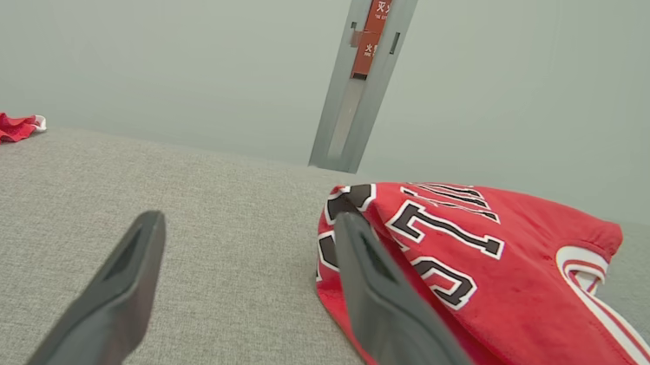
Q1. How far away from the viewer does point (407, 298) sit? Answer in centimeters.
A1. Looks like 8.3 centimeters.

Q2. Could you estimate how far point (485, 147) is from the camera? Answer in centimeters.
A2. I'd say 87.6 centimeters.

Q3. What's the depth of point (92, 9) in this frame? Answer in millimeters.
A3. Close to 630 millimeters.

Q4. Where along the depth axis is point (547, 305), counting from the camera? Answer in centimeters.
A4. 25.3 centimeters from the camera.

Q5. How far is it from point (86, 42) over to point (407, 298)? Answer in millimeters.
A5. About 744 millimeters, straight-line.

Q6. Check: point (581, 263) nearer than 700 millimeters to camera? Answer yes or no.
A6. yes

